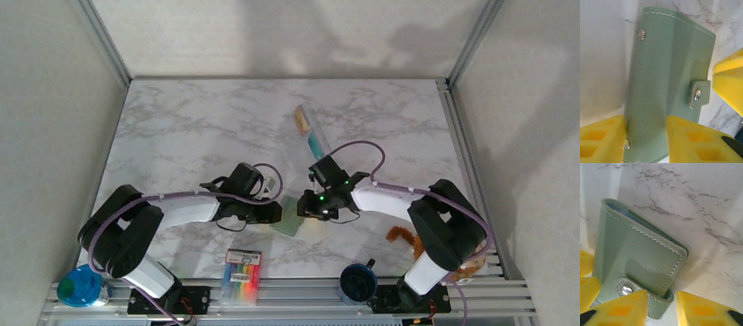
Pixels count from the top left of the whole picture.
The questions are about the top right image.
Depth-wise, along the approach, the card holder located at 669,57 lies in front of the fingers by 1.0 cm.
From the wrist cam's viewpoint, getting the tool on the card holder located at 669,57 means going up.
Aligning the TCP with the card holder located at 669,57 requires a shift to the right.
